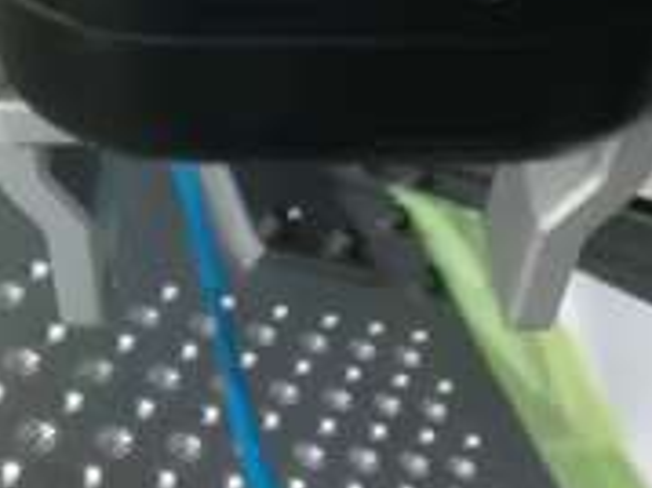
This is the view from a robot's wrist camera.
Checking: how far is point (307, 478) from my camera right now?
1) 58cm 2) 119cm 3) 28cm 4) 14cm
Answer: 3)
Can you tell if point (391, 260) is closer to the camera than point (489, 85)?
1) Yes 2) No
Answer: 2)
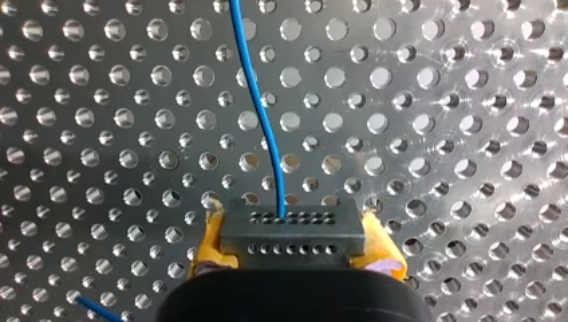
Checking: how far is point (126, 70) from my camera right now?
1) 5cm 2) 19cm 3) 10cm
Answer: 2)
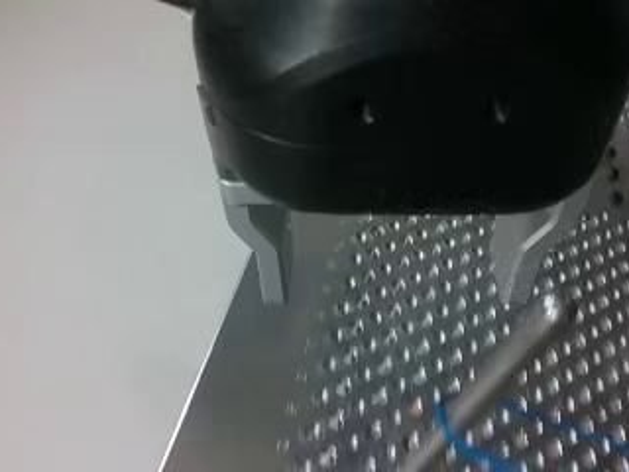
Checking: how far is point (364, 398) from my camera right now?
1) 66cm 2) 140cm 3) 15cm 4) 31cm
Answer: 4)
